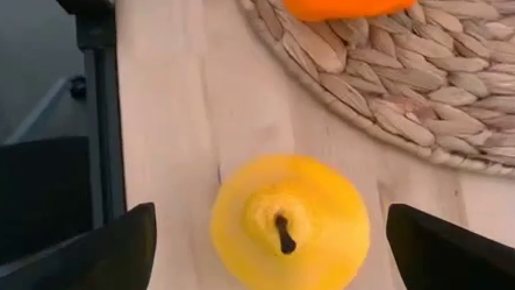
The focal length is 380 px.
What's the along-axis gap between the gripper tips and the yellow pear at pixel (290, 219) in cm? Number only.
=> 2
